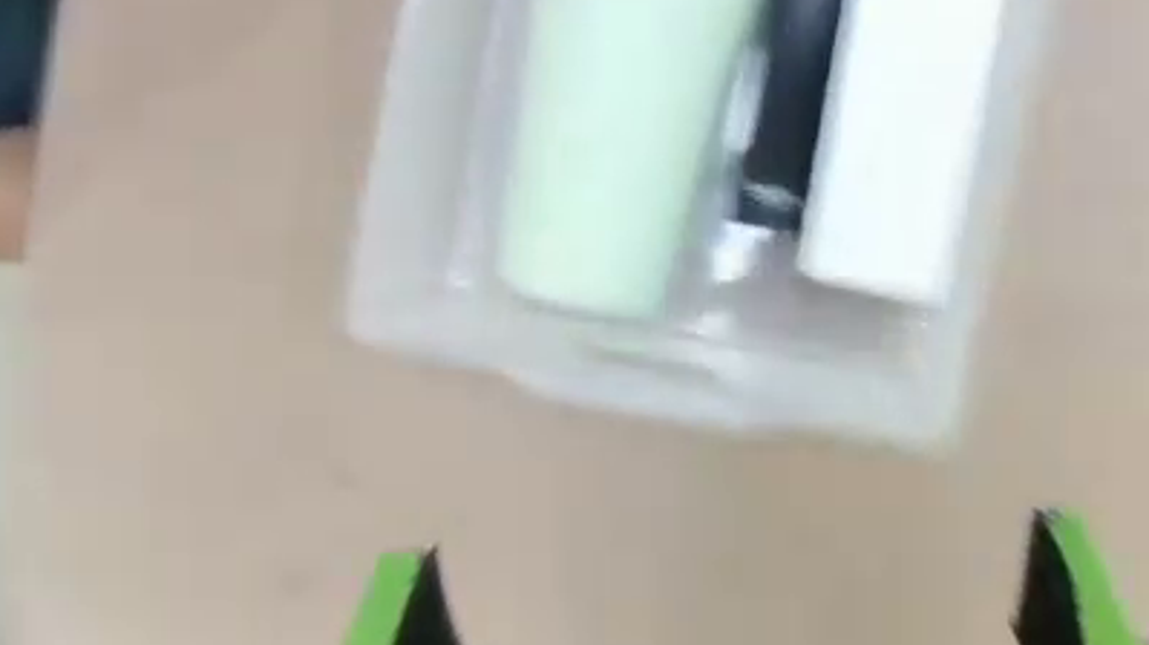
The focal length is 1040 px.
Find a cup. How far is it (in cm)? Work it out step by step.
Position in the image: (626, 70)
Edge pixels: (526, 53), (730, 94)
Size in pixels = sqrt((730 - 526)^2 + (94 - 53)^2) = 208 px
Physical size: about 7.2 cm
Depth = focal length * physical size / size in pixels = 1040 * 7.2 / 208 = 36.0 cm
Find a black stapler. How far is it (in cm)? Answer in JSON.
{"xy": [801, 70], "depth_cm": 35.5}
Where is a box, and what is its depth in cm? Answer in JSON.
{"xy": [911, 102], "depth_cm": 33.6}
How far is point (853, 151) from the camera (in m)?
0.340
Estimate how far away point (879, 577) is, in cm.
42.1
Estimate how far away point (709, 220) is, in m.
0.414
